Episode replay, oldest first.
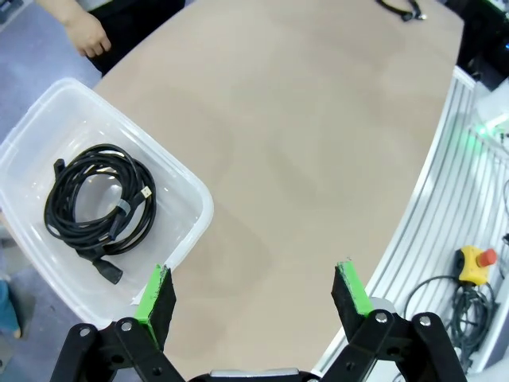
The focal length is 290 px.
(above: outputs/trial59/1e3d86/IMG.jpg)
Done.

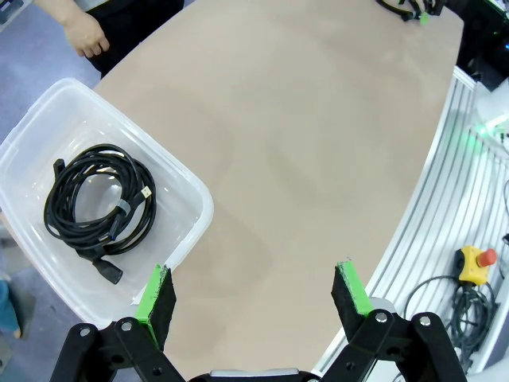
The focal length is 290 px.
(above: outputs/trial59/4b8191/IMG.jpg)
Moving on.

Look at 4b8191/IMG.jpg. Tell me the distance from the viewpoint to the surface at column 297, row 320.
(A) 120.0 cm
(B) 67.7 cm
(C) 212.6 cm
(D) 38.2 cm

(D)

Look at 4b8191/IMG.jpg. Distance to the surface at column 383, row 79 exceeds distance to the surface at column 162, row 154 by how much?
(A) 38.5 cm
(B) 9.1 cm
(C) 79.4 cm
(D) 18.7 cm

(D)

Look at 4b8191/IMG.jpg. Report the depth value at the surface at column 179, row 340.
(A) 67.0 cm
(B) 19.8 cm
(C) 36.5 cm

(C)

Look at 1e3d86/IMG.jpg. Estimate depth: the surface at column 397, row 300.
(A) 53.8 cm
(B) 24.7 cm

(A)

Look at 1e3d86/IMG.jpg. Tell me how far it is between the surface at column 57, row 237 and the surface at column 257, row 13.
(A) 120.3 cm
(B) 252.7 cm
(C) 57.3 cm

(C)

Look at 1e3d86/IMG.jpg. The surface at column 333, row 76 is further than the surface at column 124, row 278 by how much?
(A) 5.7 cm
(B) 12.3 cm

(B)

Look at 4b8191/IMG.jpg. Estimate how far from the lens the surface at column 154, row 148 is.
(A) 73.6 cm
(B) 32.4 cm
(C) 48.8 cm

(B)

